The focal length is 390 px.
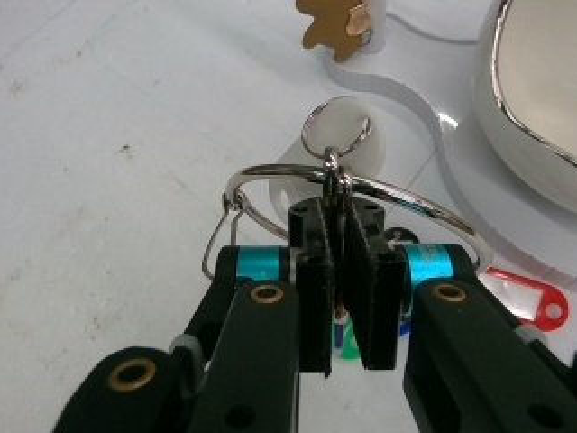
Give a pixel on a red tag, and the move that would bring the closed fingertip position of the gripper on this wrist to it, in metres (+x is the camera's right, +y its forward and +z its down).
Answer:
(532, 298), offset (0.106, 0.072, 0.033)

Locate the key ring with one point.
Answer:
(388,192)

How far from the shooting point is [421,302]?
6.9cm

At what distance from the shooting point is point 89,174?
0.855 feet

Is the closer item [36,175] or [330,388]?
[330,388]

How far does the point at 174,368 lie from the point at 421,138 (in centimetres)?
21.0

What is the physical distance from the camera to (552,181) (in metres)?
0.15

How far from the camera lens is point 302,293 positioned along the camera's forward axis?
80 millimetres

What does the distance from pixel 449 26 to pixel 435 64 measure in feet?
0.12

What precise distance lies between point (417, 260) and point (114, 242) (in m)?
0.20

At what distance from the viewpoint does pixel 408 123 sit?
0.776ft

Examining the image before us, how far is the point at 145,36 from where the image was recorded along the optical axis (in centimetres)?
30.9

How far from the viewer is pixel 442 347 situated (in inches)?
2.36

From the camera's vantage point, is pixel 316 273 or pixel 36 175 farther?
pixel 36 175

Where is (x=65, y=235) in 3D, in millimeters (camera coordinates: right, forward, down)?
(-138, 243, 12)

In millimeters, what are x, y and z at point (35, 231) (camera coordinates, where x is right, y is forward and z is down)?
(-161, 248, 10)

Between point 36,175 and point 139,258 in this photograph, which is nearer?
point 139,258

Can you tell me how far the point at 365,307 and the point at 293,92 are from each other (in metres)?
0.20

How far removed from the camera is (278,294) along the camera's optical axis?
0.229 ft
